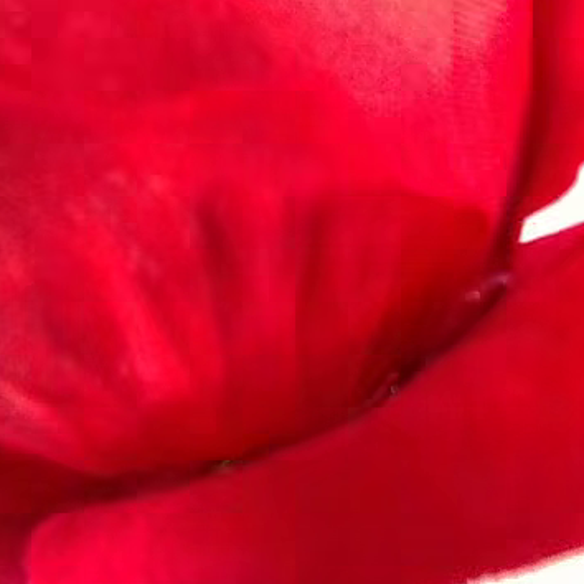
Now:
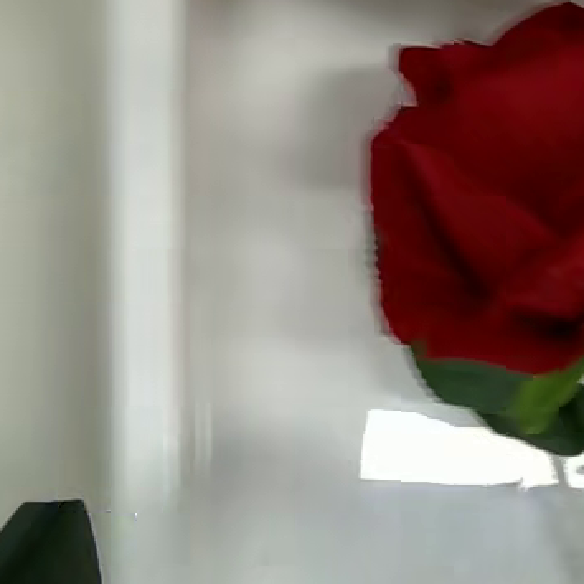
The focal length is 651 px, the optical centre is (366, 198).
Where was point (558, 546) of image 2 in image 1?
out of view
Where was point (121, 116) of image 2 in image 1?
out of view
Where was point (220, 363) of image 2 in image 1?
out of view
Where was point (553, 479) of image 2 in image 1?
out of view
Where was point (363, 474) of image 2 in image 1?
out of view
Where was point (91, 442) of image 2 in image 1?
out of view
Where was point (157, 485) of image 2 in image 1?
out of view
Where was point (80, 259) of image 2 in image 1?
out of view
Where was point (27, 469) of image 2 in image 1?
out of view
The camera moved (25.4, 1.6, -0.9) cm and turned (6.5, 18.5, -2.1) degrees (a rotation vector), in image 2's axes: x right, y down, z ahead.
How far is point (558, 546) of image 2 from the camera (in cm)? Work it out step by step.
In image 1: out of view, so can't triangulate
Depth ≈ 22.3 cm
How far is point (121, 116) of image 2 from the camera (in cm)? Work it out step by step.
In image 1: out of view, so can't triangulate
Depth ≈ 15.9 cm
